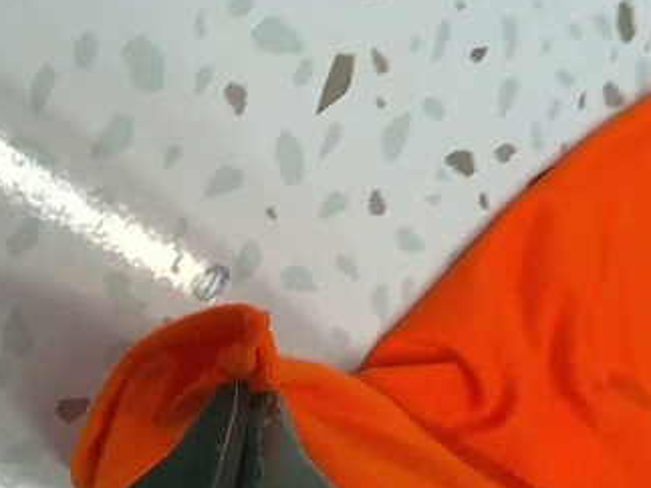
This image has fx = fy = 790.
| pixel (327, 55) camera range | 29.9 cm |
| pixel (649, 458)/pixel (345, 3) farther from lens | pixel (649, 458) |
| farther of pixel (287, 436) and pixel (385, 35) | pixel (385, 35) |
| pixel (454, 416) camera distance | 34.6 cm |
| pixel (385, 35) distance from pixel (454, 416) | 16.5 cm |
| range to pixel (35, 75) | 23.3 cm |
